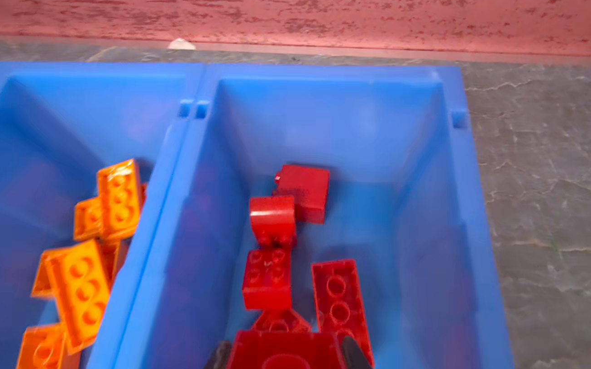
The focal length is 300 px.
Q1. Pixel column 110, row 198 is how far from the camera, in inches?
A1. About 10.0 in.

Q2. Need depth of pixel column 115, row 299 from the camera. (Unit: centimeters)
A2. About 13.1 cm.

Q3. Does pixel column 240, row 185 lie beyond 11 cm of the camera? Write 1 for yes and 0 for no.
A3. 1

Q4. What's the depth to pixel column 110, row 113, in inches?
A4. About 8.9 in.

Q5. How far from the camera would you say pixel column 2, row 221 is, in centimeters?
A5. About 20.4 cm.

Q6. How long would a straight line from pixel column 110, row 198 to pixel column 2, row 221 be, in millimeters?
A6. About 69 mm.

